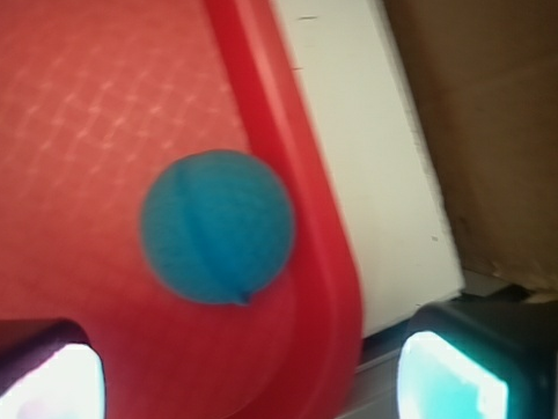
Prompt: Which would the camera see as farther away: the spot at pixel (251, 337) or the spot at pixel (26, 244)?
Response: The spot at pixel (251, 337).

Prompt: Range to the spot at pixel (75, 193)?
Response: Roughly 0.114 m.

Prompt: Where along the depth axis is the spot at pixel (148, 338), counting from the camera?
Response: Roughly 0.122 m.

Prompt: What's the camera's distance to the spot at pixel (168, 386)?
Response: Roughly 0.124 m.

